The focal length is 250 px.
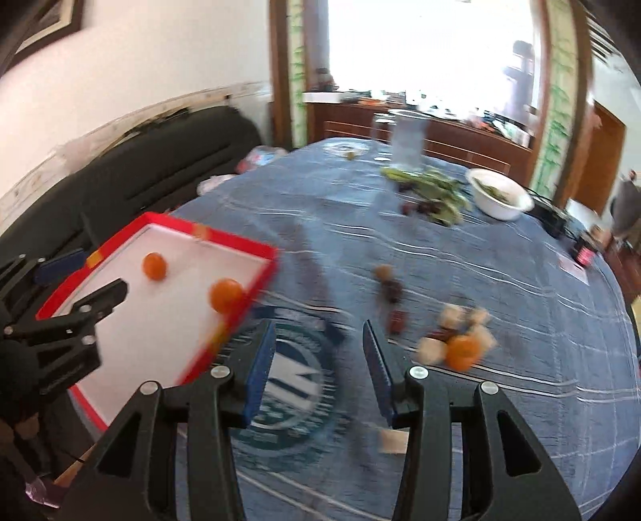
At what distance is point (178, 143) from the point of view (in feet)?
2.948

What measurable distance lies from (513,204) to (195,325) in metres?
0.577

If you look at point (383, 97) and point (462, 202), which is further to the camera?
point (383, 97)

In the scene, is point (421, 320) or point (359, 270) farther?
point (359, 270)

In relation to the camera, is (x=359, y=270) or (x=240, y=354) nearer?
(x=240, y=354)

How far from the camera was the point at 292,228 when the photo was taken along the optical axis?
1.132 feet

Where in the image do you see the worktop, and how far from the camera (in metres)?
[461,256], 0.301 metres

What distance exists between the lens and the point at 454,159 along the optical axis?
36.98 inches

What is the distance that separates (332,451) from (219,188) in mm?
463

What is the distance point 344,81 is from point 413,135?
1.107m

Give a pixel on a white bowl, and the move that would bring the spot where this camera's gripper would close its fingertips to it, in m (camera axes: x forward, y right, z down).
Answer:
[501, 195], offset (0.260, 0.375, -0.178)

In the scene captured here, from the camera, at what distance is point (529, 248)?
31.7 centimetres

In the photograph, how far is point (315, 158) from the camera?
575mm

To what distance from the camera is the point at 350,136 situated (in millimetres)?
1176

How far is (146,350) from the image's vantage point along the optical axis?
18.9 cm

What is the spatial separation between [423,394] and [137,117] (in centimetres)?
140.4

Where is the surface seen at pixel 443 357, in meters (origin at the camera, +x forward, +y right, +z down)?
(0.191, 0.113, 0.084)

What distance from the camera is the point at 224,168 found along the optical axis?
43.18 inches

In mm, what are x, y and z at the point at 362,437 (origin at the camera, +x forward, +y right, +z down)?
(148, 33, 128)

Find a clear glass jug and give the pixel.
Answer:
(407, 144)

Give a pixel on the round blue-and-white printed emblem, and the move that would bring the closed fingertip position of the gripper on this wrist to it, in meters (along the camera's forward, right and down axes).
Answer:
(289, 377), offset (0.063, -0.025, 0.058)
